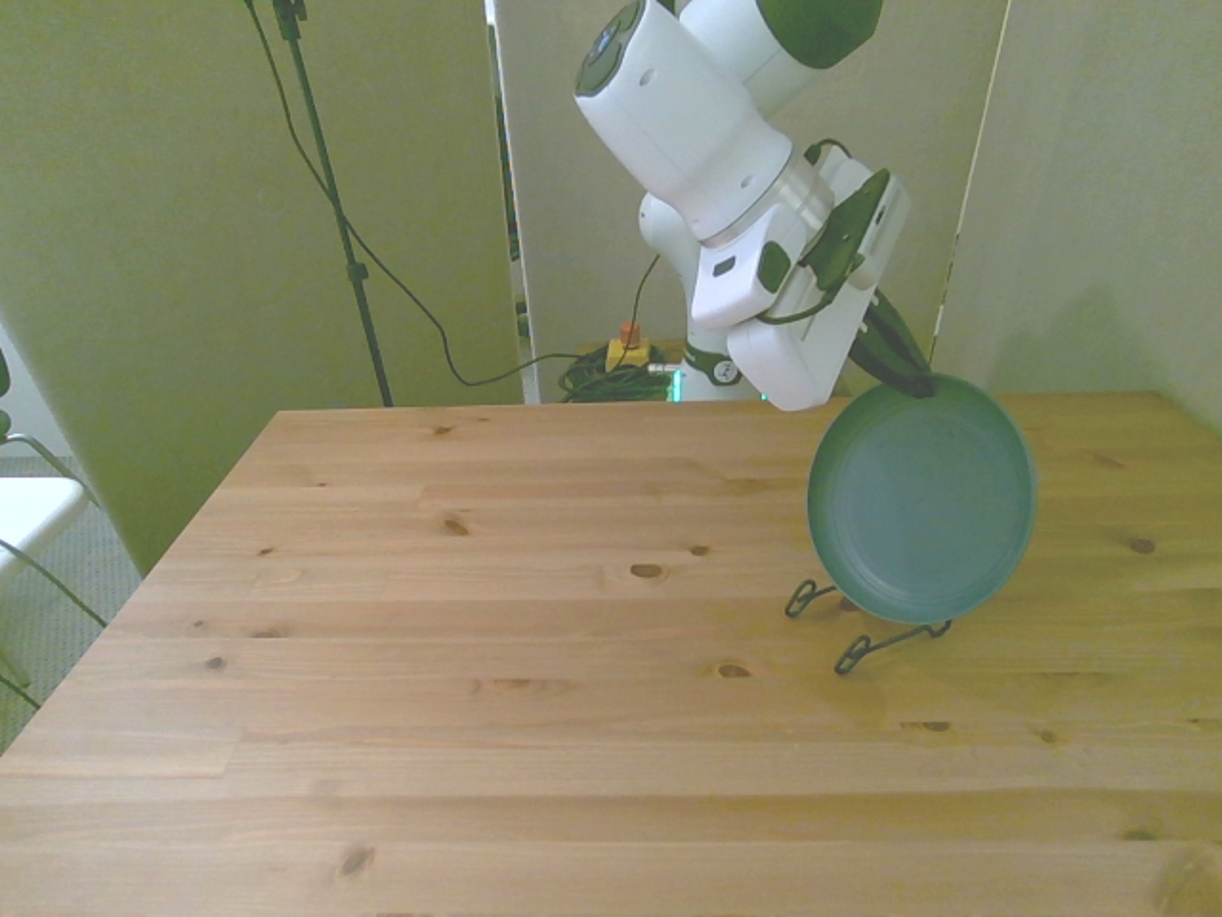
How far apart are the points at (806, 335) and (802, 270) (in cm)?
4.2
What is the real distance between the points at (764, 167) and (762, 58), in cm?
7.6
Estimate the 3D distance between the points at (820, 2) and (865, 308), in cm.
20.0
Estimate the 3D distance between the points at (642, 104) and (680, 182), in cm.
5.1
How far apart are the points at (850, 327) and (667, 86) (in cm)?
20.4
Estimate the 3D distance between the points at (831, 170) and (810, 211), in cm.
8.3
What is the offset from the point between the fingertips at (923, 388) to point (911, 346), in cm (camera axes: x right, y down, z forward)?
-1.7, -3.0, -1.9
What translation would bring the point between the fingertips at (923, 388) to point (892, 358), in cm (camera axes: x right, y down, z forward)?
-3.6, -2.0, -3.3
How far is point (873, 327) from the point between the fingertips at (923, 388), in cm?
7.8
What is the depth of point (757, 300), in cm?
46.3
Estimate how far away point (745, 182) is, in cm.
46.5
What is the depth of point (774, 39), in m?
0.47
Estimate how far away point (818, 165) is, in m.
0.55
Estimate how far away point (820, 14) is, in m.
0.45
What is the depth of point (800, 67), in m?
0.48
